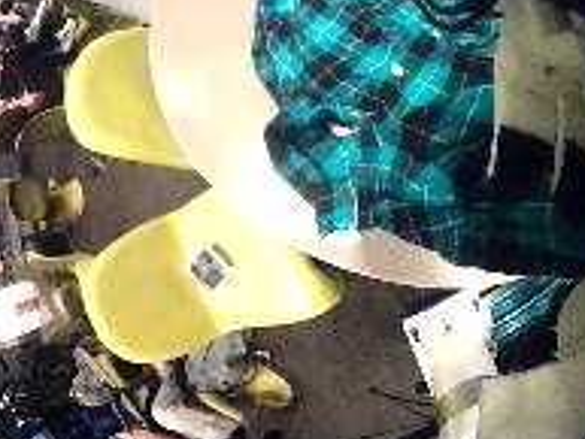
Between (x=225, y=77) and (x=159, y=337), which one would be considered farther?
(x=159, y=337)

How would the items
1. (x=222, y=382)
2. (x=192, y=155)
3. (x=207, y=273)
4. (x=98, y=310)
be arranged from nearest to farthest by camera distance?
(x=192, y=155)
(x=98, y=310)
(x=207, y=273)
(x=222, y=382)

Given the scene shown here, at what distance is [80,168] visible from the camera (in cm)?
172.7

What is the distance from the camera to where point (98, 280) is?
0.488 m

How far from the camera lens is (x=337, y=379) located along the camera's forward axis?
117.9cm

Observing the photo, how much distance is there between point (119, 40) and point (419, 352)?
0.959 meters

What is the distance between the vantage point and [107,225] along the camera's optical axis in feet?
5.485

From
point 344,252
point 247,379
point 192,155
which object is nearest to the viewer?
point 344,252

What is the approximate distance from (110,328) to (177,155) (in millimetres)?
539

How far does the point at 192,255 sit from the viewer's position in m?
0.774

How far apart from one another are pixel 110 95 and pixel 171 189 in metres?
1.037

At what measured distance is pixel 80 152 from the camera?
170.3 centimetres

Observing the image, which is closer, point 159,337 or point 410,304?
point 159,337

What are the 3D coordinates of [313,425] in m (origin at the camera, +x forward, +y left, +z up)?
(1.273, -0.228, -1.469)

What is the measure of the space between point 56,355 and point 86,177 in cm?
259.1

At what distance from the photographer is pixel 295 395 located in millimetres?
1281

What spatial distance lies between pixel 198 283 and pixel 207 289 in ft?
0.177

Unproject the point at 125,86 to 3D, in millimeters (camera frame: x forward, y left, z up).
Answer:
(416, 394, 344)

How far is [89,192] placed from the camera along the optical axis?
5.619 ft

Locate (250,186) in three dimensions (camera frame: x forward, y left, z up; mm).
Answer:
(314, 58, 48)

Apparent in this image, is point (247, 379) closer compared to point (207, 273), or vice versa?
point (207, 273)

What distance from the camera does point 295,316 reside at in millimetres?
665

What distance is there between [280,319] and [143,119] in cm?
68.9
